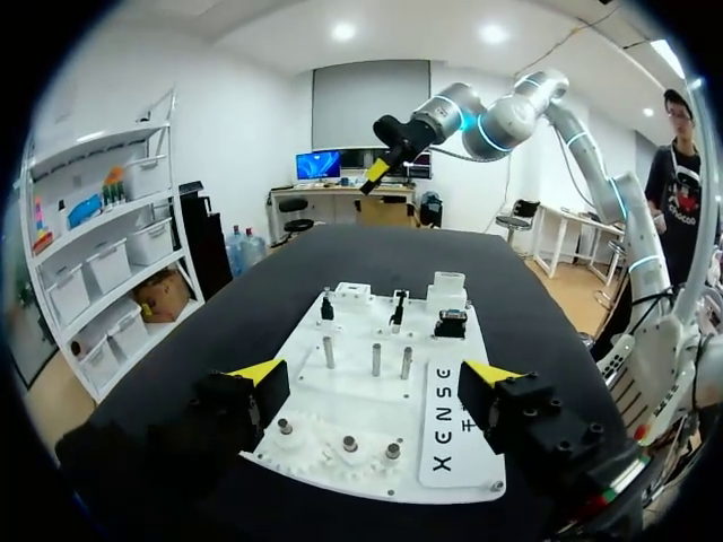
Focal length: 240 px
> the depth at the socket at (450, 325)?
Around 28 cm
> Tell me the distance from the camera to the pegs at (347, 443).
Around 13 cm
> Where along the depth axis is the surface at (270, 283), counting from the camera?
Around 45 cm
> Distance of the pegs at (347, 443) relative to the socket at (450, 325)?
Around 19 cm
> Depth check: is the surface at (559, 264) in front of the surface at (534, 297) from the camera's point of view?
No
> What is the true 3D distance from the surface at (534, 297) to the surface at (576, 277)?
Around 300 cm
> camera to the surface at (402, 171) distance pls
Around 279 cm
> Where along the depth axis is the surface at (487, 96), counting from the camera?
Around 215 cm
